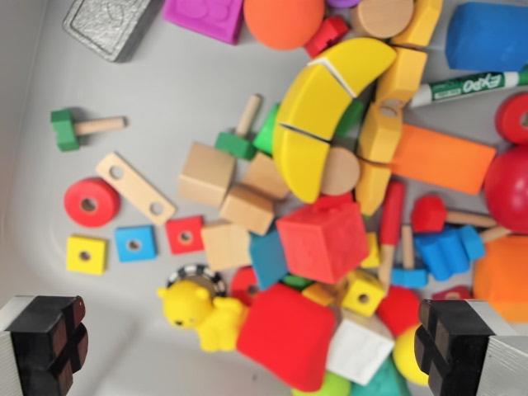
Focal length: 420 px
Tell me if the red cushion-like block near [285, 336] would slide into a 4 centimetres opening without touching the sides. No.
Which has the larger distance to the camera, the yellow bear or the purple block near [213, 18]? The yellow bear.
